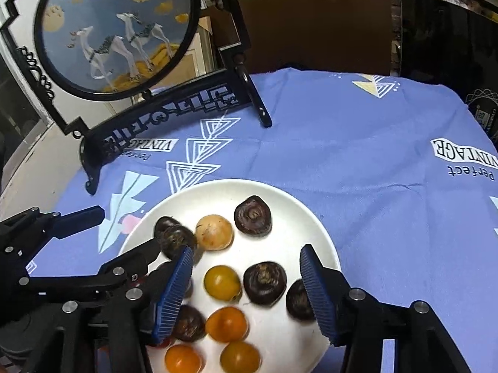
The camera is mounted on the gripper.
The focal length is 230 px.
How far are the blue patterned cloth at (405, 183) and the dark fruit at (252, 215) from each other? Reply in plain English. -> The distance is about 20.1 centimetres.
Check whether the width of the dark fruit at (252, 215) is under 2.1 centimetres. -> Nope
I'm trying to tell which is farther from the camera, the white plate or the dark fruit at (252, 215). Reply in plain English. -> The more distant is the dark fruit.
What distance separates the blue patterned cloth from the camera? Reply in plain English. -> 24.7 centimetres or so.
